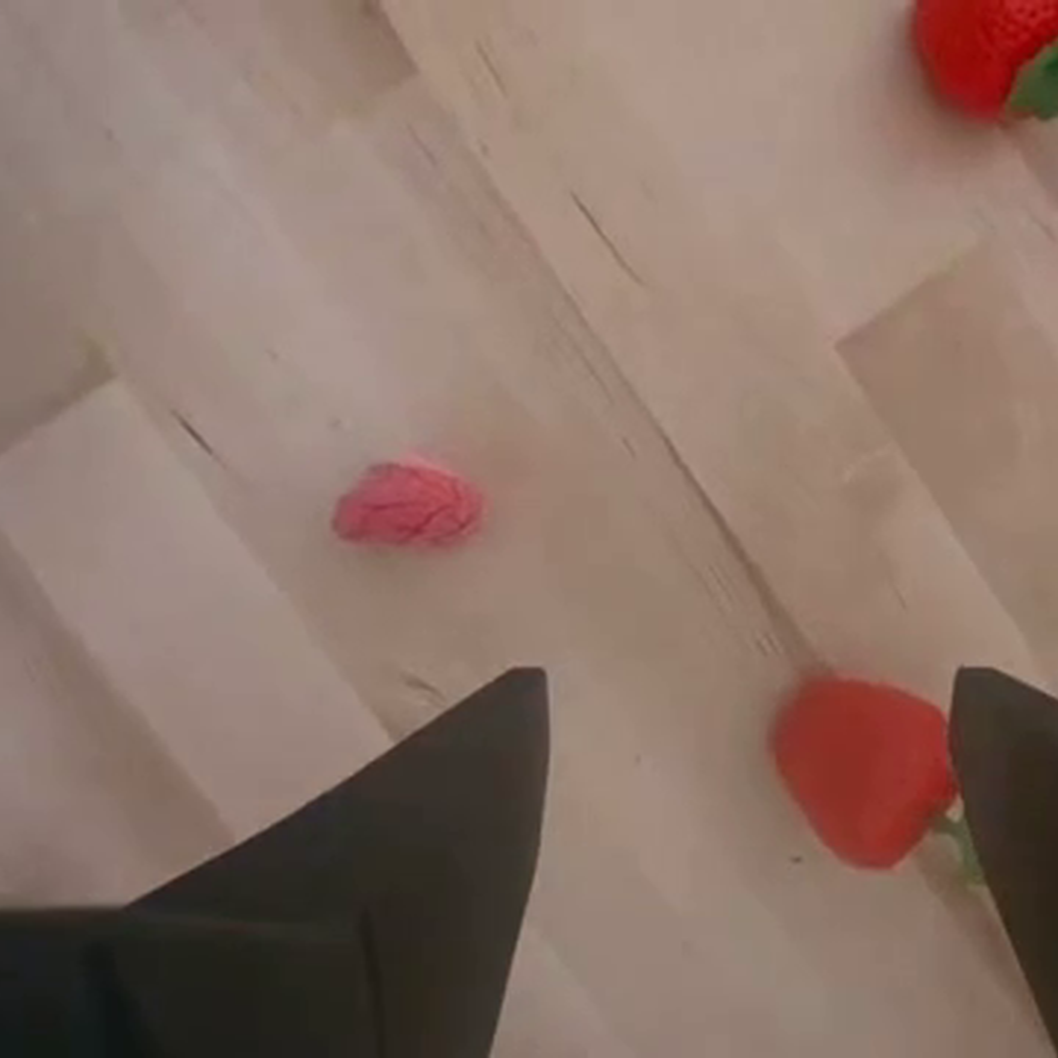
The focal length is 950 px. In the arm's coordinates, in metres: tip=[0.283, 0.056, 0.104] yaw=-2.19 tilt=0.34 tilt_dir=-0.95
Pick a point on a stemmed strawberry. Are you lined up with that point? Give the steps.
Stemmed strawberry: pixel (1018, 48)
Going straight down, the gripper lands at: (661, 595)
Offset right in the picture ≈ 0.074 m
Offset up in the picture ≈ 0.120 m
Picture right, in the arm's axes = (cos(yaw), sin(yaw)) = (cos(-2.19), sin(-2.19)) = (-0.580, -0.814)
Picture up, in the arm's axes = (-sin(yaw), cos(yaw)) = (0.814, -0.580)
Move = offset right × picture right + offset up × picture up = 0.074 × (-0.580, -0.814) + 0.120 × (0.814, -0.580) = (0.055, -0.130) m
New position = tip + move = (0.283, 0.056) + (0.055, -0.130) = (0.338, -0.074) m
Length of the move = √(0.055² + (-0.130)²) = 0.141 m
Lined up (within 0.02 m)? 0.141 ≥ 0.02, so no
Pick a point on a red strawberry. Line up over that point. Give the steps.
Red strawberry: pixel (862, 771)
Going straight down, the gripper lands at: (661, 595)
Offset right in the picture ≈ 0.043 m
Offset up in the picture ≈ -0.037 m
Picture right, in the arm's axes = (cos(yaw), sin(yaw)) = (cos(-2.19), sin(-2.19)) = (-0.580, -0.814)
Picture up, in the arm's axes = (-sin(yaw), cos(yaw)) = (0.814, -0.580)
Move = offset right × picture right + offset up × picture up = 0.043 × (-0.580, -0.814) + (-0.037) × (0.814, -0.580) = (-0.055, -0.014) m
New position = tip + move = (0.283, 0.056) + (-0.055, -0.014) = (0.228, 0.042) m
Length of the move = √((-0.055)² + (-0.014)²) = 0.057 m
Lined up before moving (within 0.02 m)? 0.057 ≥ 0.02, so no
